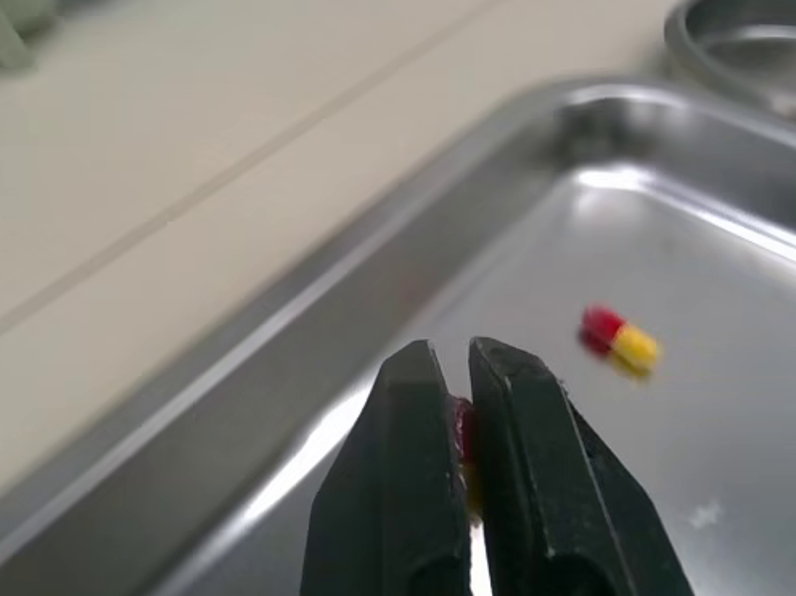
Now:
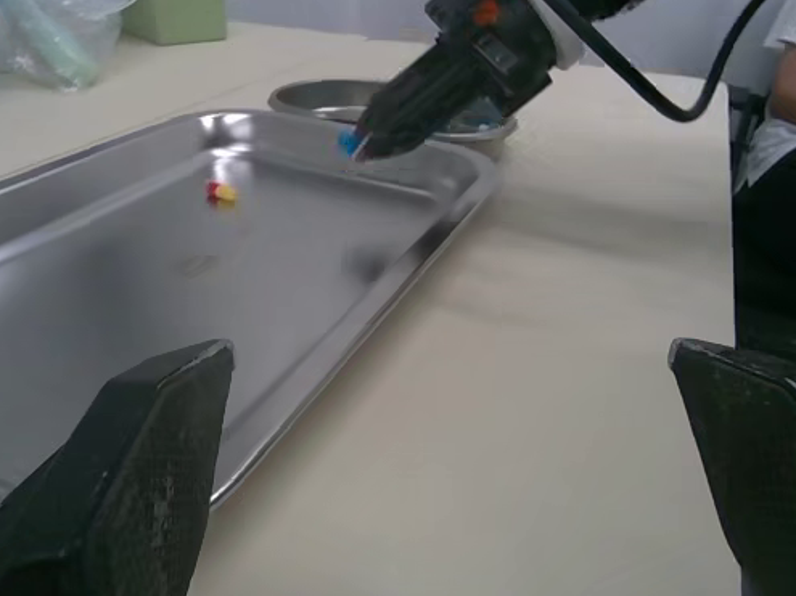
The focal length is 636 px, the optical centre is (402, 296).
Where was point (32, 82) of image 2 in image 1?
out of view
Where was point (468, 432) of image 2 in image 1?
out of view
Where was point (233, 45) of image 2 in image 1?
out of view
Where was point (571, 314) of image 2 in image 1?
out of view
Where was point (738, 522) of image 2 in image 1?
on the gripper
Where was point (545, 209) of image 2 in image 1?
out of view
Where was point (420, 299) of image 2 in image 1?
out of view
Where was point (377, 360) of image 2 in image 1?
out of view
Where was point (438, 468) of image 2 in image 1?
out of view
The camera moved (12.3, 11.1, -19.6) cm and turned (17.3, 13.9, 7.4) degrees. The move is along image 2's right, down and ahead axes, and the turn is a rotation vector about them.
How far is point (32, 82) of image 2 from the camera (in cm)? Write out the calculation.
Same point in image 1: out of view, so can't triangulate
Depth by eye: about 52.9 cm
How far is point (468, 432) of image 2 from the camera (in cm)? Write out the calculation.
Same point in image 1: out of view, so can't triangulate
Depth by eye: about 19.6 cm
